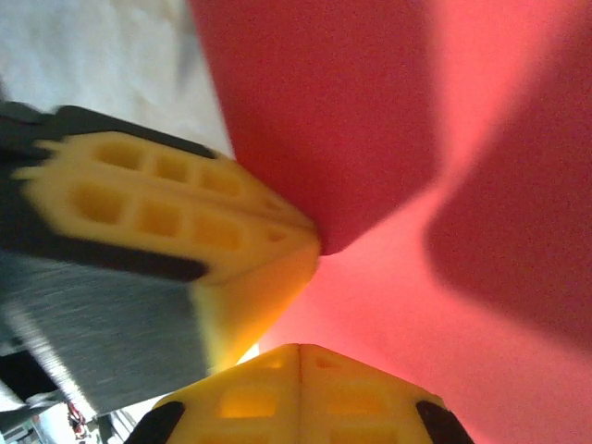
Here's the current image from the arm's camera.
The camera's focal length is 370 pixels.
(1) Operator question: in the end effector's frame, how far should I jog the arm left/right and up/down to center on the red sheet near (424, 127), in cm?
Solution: right: 2.5, up: 5.9
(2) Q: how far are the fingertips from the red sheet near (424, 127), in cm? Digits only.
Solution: 6.4
